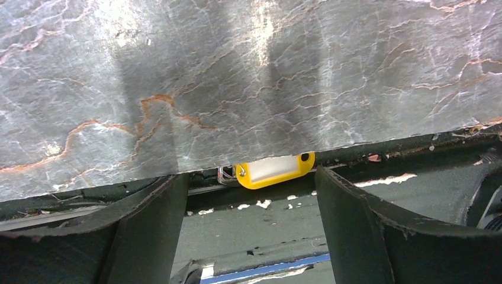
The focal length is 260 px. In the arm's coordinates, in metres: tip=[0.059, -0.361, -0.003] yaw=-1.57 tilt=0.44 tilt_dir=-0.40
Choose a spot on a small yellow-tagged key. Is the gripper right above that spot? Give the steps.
Small yellow-tagged key: at (270, 171)
Spot straight below the gripper: (252, 174)
Gap right in the image ≈ 0.010 m
Gap up in the image ≈ 0.004 m
Image right, in the arm's axes = (cos(yaw), sin(yaw)) = (cos(-1.57), sin(-1.57)) = (0.001, -1.000)
Image up, in the arm's axes = (-sin(yaw), cos(yaw)) = (1.000, 0.001)
Move = gap right × image right + gap up × image up = 0.010 × (0.001, -1.000) + 0.004 × (1.000, 0.001) = (0.004, -0.010) m
New position = tip + move = (0.059, -0.361) + (0.004, -0.010) = (0.063, -0.371) m
Length of the move = √(0.004² + (-0.010)²) = 0.011 m
Lined up (within 0.02 m)? 0.011 < 0.02, so yes
